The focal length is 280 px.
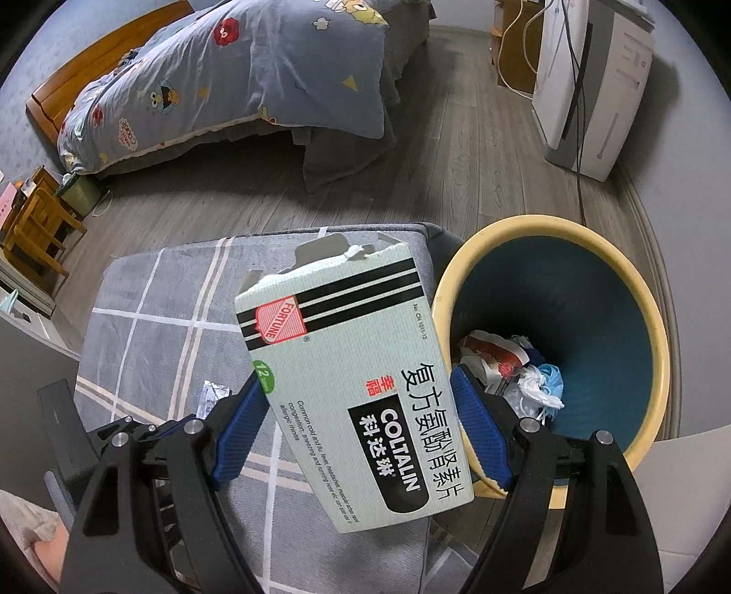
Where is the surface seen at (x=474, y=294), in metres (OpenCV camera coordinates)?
(0.115, -0.006, 0.272)

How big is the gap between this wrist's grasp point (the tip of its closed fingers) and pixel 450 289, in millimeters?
111

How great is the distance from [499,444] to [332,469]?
0.069 meters

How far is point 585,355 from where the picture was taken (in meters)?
0.279

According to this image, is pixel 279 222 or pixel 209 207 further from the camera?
pixel 209 207

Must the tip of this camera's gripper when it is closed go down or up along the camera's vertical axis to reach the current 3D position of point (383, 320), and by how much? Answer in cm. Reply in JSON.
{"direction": "up", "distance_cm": 2.9}

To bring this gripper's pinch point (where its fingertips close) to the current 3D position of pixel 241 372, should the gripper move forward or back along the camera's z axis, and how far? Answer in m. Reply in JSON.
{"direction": "forward", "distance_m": 0.109}

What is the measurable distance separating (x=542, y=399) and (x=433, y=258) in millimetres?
214

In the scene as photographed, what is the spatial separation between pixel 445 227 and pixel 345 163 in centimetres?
29.6

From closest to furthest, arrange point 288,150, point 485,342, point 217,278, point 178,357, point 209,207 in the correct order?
point 178,357 → point 217,278 → point 485,342 → point 209,207 → point 288,150

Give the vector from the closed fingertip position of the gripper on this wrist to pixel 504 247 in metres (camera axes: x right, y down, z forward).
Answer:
(0.130, -0.085, 0.105)

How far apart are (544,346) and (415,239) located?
0.263 metres

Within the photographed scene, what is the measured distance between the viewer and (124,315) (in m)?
0.293

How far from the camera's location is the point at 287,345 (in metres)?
0.097

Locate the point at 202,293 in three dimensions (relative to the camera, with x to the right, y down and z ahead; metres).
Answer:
(-0.183, -0.007, 0.285)

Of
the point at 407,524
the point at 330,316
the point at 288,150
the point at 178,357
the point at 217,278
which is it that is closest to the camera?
the point at 330,316

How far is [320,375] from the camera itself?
3.86 inches

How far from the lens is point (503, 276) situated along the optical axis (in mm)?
271

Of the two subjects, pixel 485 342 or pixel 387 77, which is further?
pixel 387 77

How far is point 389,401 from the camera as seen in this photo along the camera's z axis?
9.9 cm

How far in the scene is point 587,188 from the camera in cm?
58.0

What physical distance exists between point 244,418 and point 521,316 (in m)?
0.361

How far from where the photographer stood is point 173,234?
692mm

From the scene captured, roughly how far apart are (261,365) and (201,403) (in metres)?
0.194

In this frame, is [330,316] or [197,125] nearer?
[330,316]

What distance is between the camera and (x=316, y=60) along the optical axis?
0.369 metres

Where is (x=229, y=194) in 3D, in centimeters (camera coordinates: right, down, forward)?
(-38.9, -30.8, 72.0)
